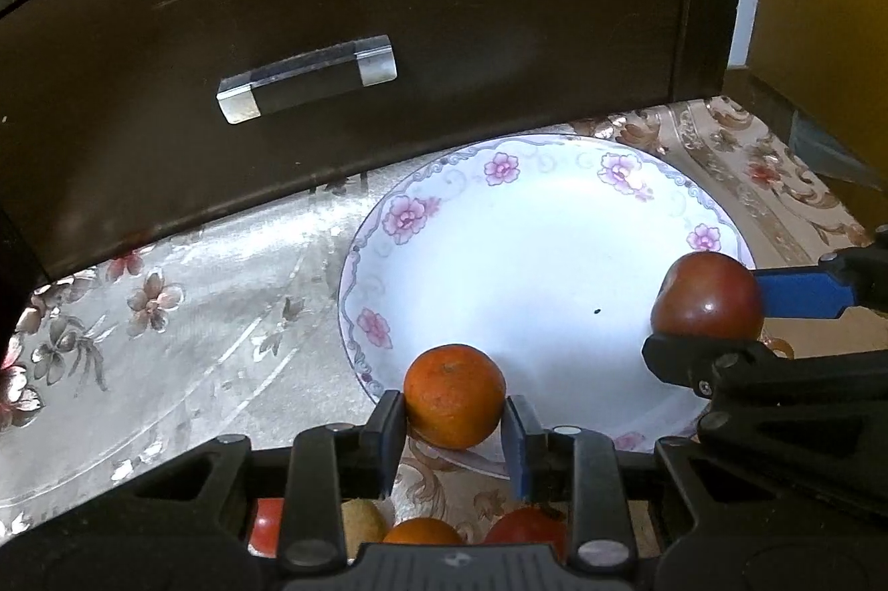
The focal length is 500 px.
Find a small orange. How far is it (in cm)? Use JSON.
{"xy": [453, 387], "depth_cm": 13.8}
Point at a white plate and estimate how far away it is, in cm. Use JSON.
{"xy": [531, 251], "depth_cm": 23.8}
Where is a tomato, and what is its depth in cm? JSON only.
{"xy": [524, 526], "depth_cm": 14.9}
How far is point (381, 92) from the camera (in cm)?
24.9
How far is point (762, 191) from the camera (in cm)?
25.6
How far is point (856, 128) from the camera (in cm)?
52.9
